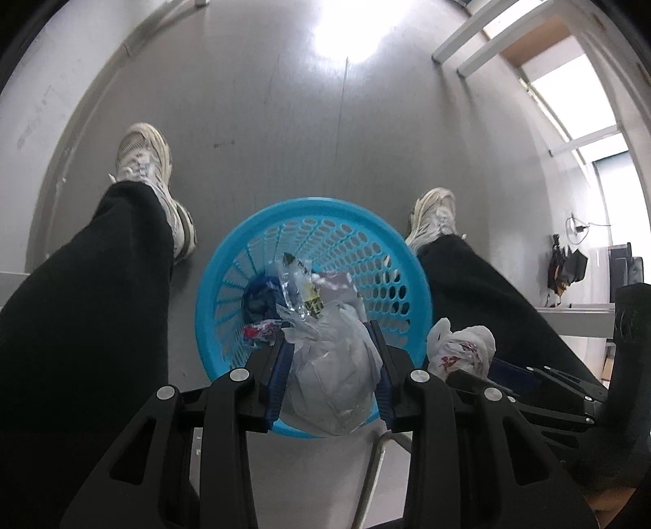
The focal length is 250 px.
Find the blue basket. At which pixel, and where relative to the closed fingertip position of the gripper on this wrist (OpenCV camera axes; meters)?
(228, 260), offset (-0.101, -0.045, 0.112)

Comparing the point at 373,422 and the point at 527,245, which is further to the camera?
the point at 527,245

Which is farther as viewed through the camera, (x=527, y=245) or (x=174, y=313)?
(x=527, y=245)

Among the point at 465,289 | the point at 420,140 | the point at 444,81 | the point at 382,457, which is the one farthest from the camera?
the point at 444,81

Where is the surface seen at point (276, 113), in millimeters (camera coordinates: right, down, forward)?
(-123, -381, 511)

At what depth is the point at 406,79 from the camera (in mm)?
659

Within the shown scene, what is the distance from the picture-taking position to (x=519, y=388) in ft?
0.43

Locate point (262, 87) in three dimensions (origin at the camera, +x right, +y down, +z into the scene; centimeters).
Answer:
(-16.9, -47.3, 50.2)

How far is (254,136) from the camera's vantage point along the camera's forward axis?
0.49 m

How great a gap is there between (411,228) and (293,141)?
0.34m

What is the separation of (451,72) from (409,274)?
3.658 ft

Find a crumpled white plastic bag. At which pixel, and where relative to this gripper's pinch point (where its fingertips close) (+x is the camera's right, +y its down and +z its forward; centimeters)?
(334, 366), offset (0.3, 0.2, -4.0)

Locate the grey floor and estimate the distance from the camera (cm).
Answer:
(265,121), 50.0 cm

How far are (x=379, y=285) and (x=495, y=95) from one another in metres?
1.41

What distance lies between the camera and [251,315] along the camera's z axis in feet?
1.47

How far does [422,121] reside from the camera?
2.147ft

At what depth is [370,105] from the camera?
1.959 ft

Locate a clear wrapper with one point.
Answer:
(296, 285)

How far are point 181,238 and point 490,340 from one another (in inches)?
17.96

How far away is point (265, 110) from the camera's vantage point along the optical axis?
0.50m

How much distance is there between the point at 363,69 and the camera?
1.985 feet
